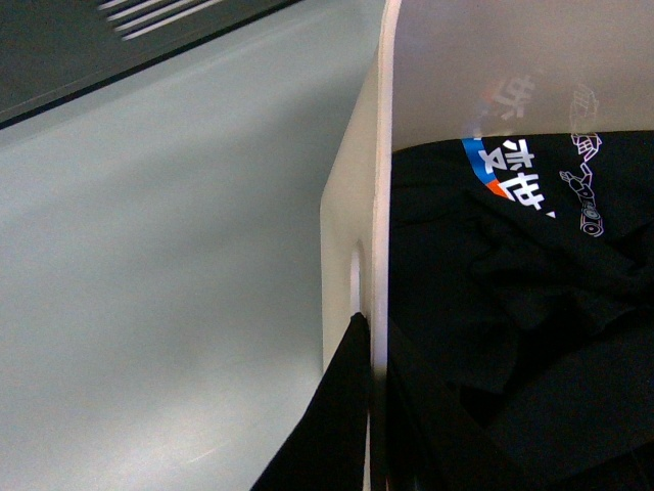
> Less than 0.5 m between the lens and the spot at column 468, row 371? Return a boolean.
True
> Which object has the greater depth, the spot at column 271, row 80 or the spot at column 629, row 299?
The spot at column 271, row 80
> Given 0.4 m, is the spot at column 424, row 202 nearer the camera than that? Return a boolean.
True
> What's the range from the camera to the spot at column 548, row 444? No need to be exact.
Around 0.24 m
